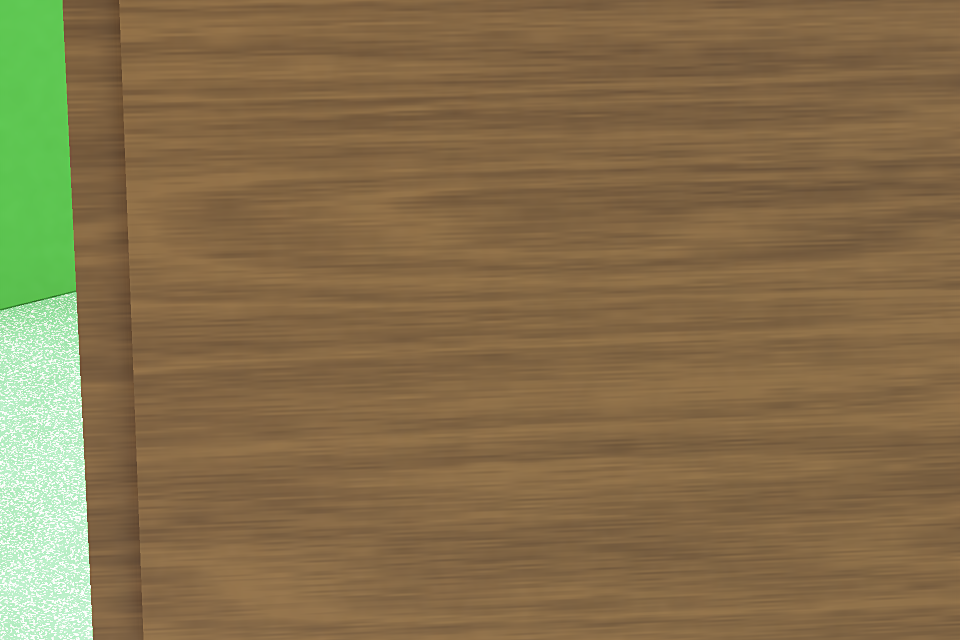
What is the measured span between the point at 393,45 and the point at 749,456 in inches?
3.35

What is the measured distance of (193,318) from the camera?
1.174 ft

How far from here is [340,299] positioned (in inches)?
14.15

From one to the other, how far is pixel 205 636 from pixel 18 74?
250.2 cm

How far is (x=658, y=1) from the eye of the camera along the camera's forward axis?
34.7cm

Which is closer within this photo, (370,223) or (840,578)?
(370,223)

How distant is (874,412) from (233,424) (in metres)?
0.096

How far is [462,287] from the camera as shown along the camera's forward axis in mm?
361

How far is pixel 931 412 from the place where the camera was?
37.9cm

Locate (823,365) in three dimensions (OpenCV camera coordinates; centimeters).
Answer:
(5.1, 0.7, 37.3)

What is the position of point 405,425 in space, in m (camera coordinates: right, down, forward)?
(-0.011, 0.015, 0.369)

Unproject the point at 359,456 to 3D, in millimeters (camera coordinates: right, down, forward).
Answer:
(-18, 20, 370)

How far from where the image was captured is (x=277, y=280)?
35.7cm

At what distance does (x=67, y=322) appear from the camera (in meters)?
2.888

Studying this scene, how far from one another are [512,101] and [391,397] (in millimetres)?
48

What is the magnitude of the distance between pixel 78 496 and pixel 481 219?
2.198m

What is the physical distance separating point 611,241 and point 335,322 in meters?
0.041

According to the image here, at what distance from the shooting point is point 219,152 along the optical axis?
34.8cm

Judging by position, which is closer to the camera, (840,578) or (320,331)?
(320,331)

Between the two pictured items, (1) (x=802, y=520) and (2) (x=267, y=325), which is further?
(1) (x=802, y=520)

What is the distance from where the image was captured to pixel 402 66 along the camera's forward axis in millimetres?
346
